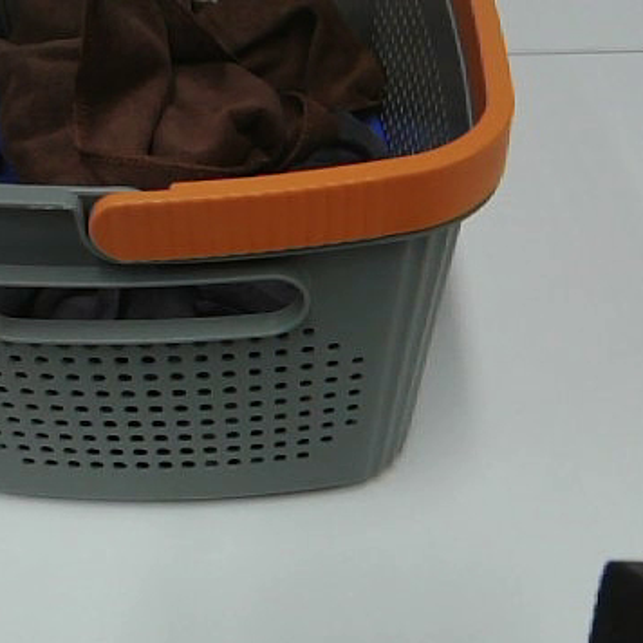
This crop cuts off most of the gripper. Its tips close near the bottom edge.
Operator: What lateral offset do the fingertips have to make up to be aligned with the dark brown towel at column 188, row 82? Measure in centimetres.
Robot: About 2.4 cm left.
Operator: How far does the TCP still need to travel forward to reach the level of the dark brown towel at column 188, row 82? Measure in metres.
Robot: 0.379 m ahead.
